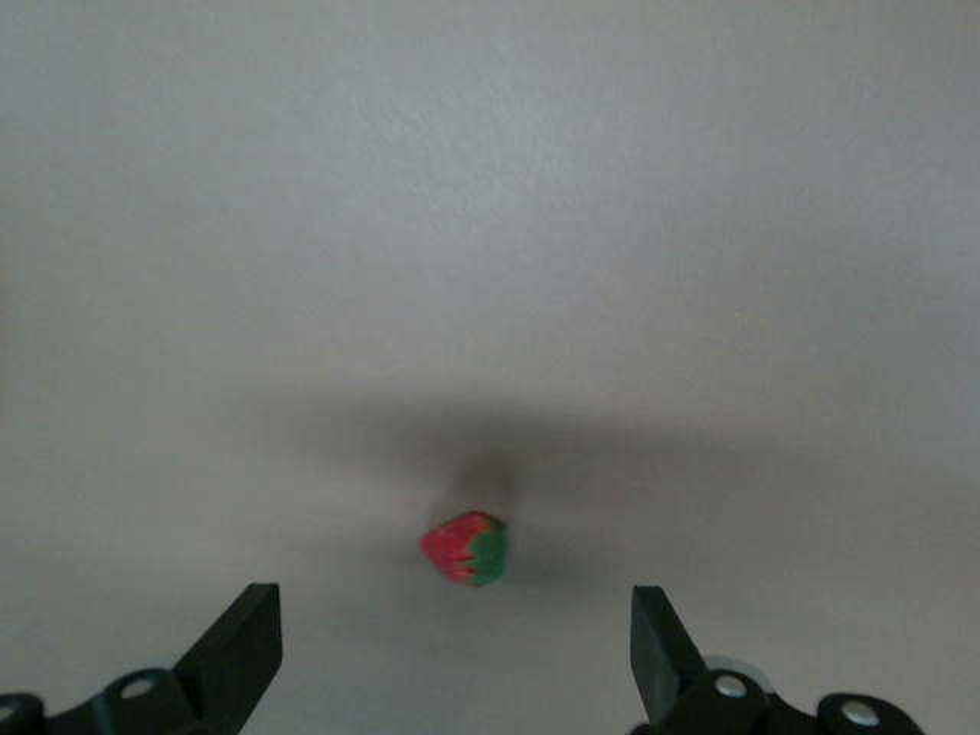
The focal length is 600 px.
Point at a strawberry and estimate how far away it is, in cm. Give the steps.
Location: (466, 548)
Endpoints: (437, 567), (507, 532)
Apparent size = √((507 − 437)² + (567 − 532)²) = 78 px
Actual size ≈ 3.5 cm
Distance from the camera = focal length × actual size / apparent size = 600 × 3.5 / 78 = 26.9 cm
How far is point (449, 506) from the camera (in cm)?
27.3
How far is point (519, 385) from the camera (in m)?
0.27
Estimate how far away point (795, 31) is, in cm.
24.5
